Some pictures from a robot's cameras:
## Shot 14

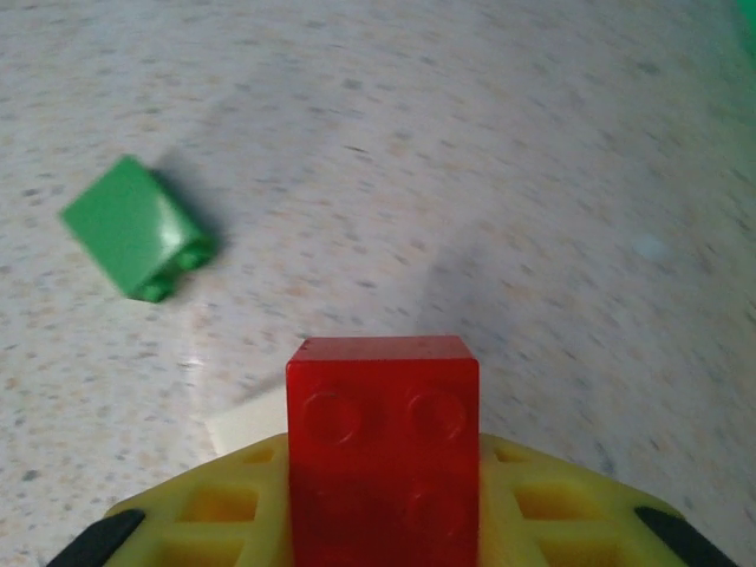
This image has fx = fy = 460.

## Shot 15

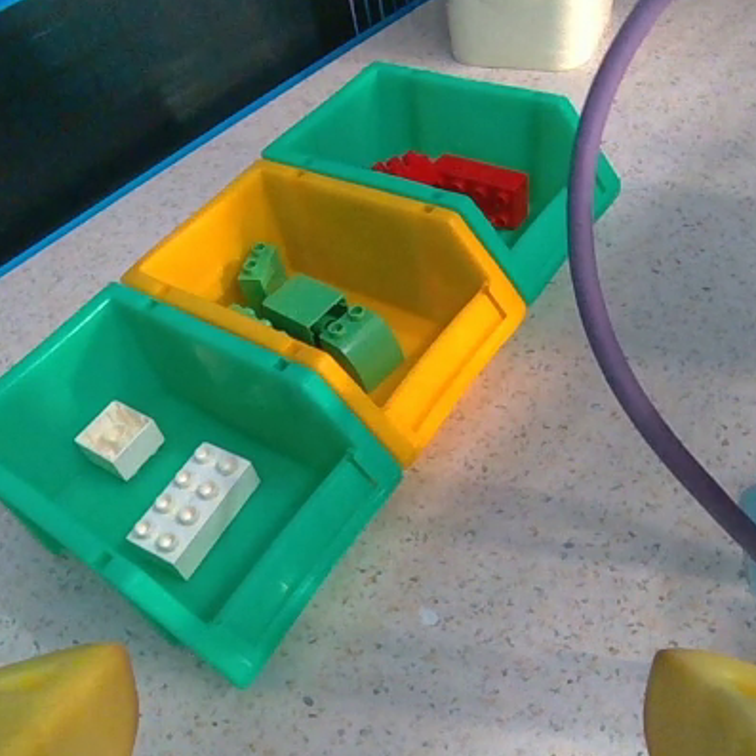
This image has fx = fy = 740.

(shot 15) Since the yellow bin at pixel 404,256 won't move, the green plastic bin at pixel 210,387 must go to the right in the image to meet it.
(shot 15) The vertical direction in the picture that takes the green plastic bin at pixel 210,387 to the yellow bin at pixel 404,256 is up.
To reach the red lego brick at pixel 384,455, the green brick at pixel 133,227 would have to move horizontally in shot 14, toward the right.
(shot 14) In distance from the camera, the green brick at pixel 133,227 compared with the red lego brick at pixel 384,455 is farther.
